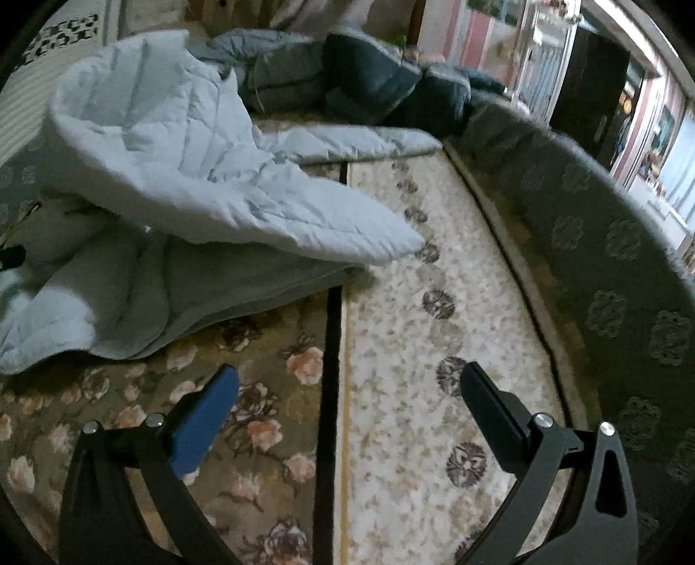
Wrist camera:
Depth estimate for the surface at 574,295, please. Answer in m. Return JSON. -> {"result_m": 0.325}
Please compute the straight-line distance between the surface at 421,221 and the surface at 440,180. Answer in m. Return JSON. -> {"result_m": 0.203}
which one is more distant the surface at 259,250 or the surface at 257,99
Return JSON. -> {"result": "surface at 257,99"}
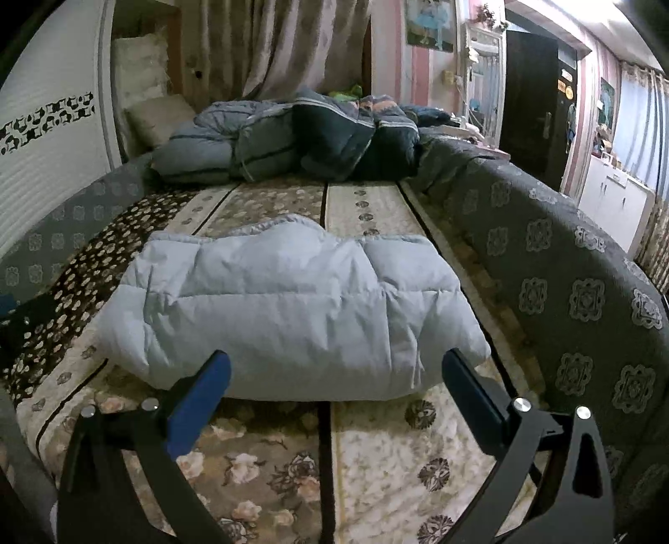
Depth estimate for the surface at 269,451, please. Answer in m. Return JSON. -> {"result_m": 0.265}
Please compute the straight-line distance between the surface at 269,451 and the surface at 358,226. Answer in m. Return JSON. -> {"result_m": 0.621}
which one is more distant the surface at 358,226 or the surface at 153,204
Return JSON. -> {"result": "surface at 153,204"}
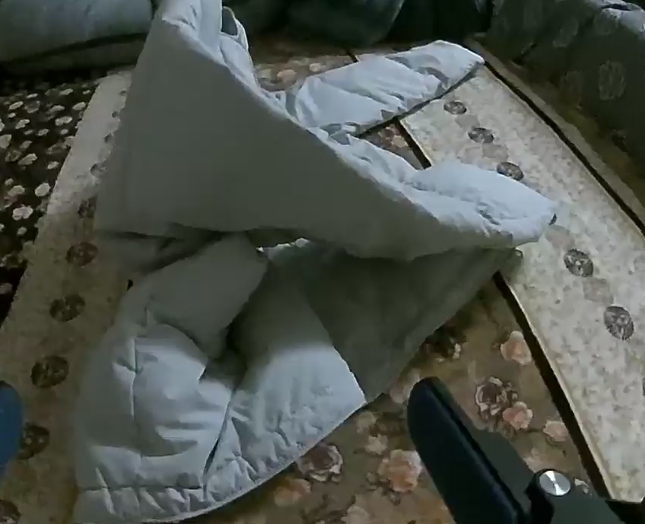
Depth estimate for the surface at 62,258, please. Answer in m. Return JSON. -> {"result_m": 0.585}
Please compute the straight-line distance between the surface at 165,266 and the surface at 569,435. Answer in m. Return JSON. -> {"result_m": 0.387}
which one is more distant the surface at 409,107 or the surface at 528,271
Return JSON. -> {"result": "surface at 409,107"}
